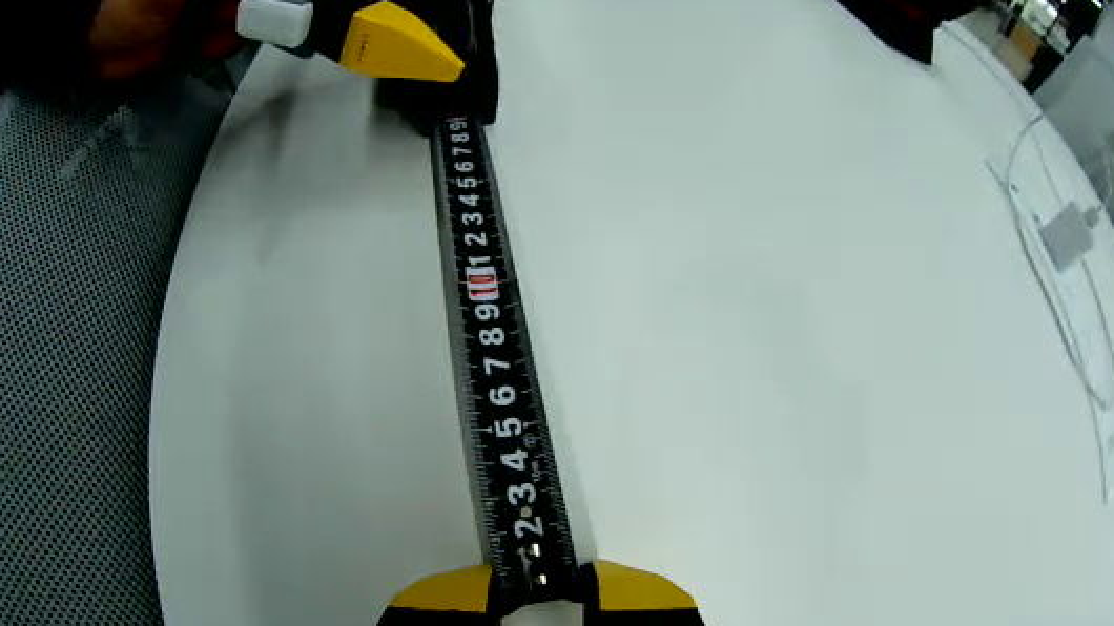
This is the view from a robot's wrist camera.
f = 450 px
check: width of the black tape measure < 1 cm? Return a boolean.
false

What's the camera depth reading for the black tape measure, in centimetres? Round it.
That's 11 cm.

